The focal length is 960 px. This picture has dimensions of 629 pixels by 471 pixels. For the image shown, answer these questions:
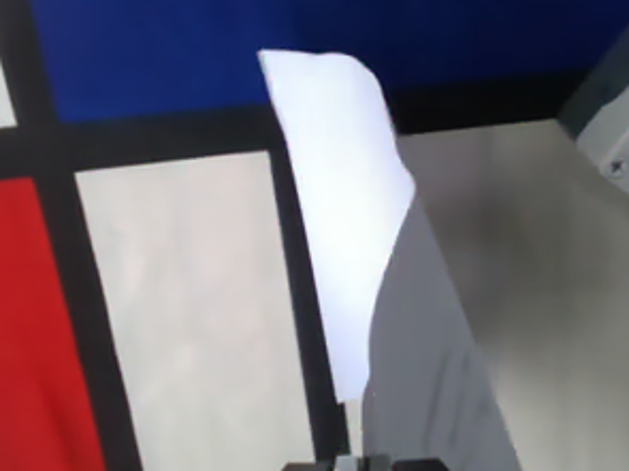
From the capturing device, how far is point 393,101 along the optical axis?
476mm

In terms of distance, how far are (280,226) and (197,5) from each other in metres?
0.12

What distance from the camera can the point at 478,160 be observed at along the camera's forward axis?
1.604 ft

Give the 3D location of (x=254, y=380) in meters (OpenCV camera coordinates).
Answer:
(-0.033, 0.080, 0.537)

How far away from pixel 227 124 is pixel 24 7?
0.11 metres

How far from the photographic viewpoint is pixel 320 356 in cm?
53.3

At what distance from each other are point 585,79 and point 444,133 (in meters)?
0.07

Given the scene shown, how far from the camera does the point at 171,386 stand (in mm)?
537

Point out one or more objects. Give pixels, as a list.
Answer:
- paper [367,290]

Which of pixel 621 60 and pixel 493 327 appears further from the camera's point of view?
pixel 493 327

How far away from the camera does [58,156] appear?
485 millimetres

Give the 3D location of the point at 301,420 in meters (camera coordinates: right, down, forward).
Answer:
(-0.007, 0.104, 0.547)

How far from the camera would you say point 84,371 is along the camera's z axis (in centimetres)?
53.2

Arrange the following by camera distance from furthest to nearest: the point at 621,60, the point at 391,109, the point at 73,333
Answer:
1. the point at 73,333
2. the point at 391,109
3. the point at 621,60

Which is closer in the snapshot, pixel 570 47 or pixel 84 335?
pixel 570 47

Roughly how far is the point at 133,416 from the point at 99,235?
10.9 cm

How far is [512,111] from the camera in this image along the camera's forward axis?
479mm

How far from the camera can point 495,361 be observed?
53.4 centimetres
